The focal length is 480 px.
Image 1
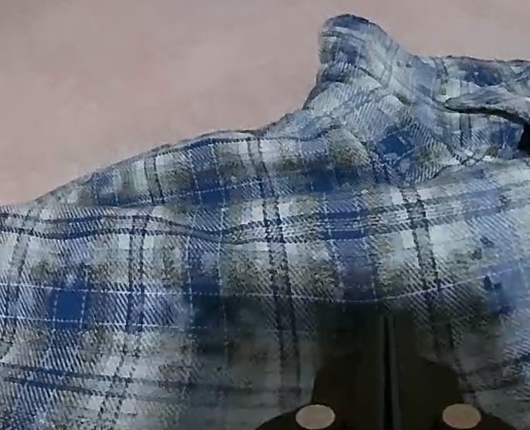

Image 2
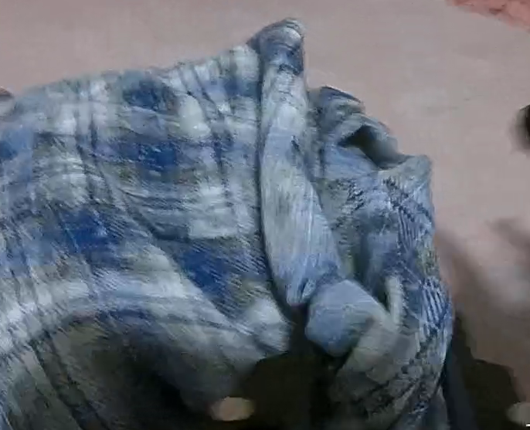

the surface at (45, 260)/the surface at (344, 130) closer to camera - The surface at (45, 260).
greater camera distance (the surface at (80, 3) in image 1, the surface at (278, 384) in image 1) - The surface at (80, 3) in image 1.
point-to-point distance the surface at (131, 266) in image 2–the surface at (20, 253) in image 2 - 3.6 cm.
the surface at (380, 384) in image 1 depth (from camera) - 8.5 cm.
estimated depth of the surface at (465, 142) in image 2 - 33.6 cm.
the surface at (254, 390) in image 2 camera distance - 8.6 cm.
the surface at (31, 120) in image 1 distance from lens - 26.2 cm.
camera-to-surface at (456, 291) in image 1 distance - 10.8 cm.
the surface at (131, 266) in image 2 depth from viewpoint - 12.7 cm.
